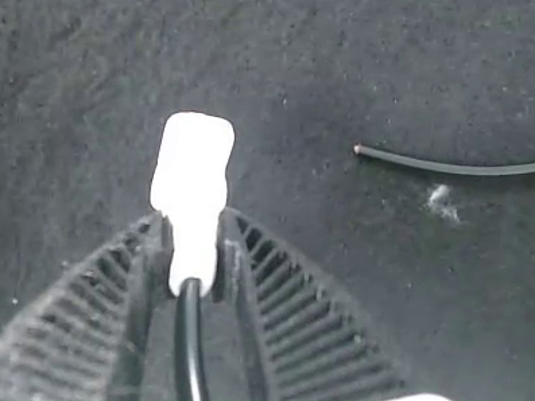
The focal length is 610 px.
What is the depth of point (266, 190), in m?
0.179
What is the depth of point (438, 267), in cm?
17.9
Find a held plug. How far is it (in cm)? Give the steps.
Position in the image: (190, 166)
Edge pixels: (149, 198), (224, 207)
Apparent span = √((224 - 149)² + (207 - 198)²) = 76 px
Actual span ≈ 1.7 cm
Distance = focal length · actual span / apparent span = 610 · 1.7 / 76 = 13.6 cm
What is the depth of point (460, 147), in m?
0.181
